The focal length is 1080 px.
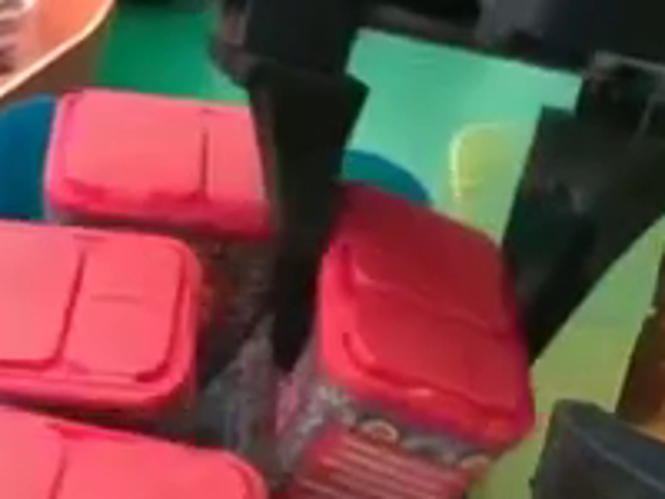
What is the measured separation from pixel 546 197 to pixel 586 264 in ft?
0.058

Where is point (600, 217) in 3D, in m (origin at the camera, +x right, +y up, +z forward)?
(0.054, 0.006, 0.242)

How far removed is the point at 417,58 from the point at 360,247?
27.6 centimetres

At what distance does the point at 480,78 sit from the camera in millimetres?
498

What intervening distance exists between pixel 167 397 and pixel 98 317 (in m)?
0.023

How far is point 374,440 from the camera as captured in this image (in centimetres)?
22.3

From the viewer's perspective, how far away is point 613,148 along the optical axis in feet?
0.785

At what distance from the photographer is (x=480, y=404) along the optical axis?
220 mm

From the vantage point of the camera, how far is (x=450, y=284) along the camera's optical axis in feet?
0.792

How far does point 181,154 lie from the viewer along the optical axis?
267mm

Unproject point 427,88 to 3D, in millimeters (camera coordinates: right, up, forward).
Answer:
(38, 69, 483)

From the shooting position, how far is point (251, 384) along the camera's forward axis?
0.839 feet

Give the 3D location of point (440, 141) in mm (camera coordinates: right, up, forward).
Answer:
(41, 44, 459)

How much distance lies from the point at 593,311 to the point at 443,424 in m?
0.176

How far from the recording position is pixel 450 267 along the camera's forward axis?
0.804 feet

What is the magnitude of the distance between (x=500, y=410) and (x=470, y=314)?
2.4 cm

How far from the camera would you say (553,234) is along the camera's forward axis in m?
0.251
